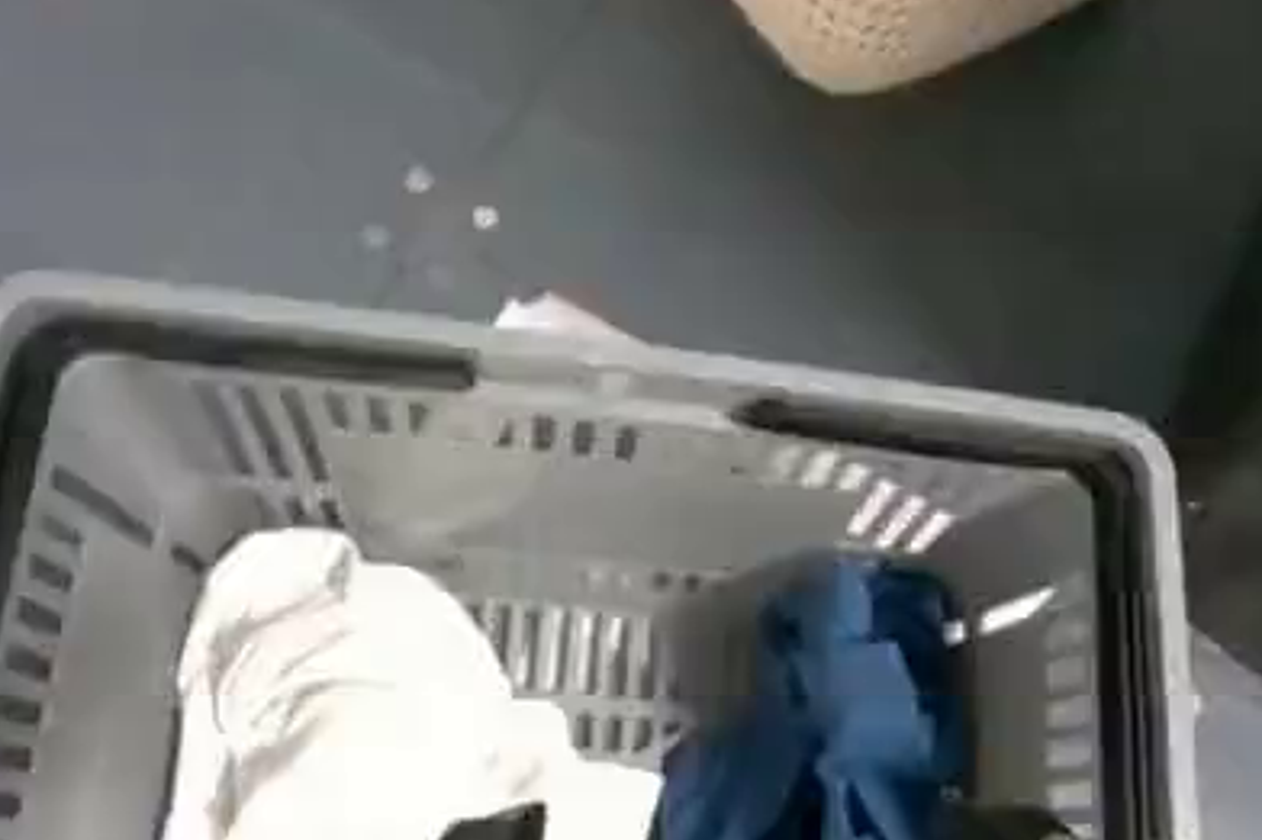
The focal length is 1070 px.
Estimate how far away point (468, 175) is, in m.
0.513
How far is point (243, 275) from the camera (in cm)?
48.3
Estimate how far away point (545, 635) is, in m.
0.470
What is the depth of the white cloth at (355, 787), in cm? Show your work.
True span ≈ 18.9 cm
Edge pixels: (180, 767), (650, 822)
Span in the image = √((650 - 180)² + (822 - 767)²) = 473 px
Depth = focal length · true span / span in the image = 1070 · 18.9 / 473 = 42.8 cm
